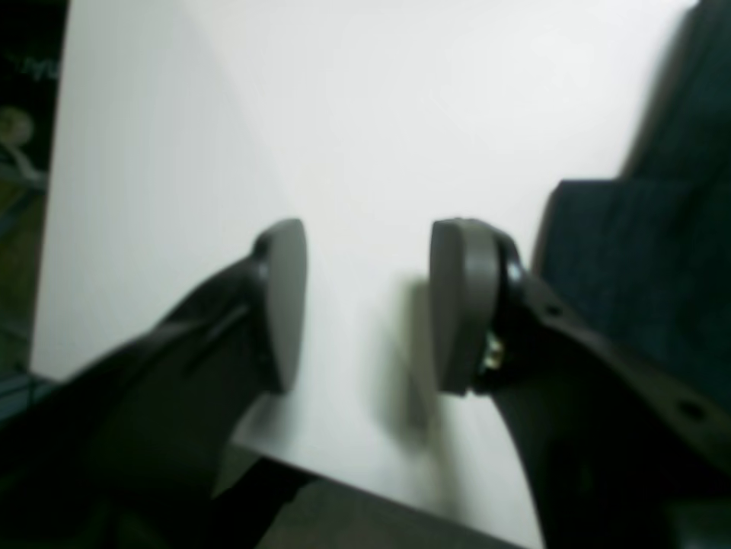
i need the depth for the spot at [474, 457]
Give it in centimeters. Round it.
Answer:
About 14 cm.
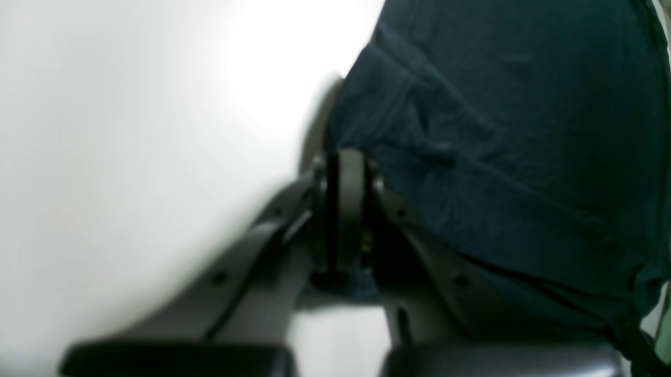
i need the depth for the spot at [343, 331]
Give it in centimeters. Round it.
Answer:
About 15 cm.
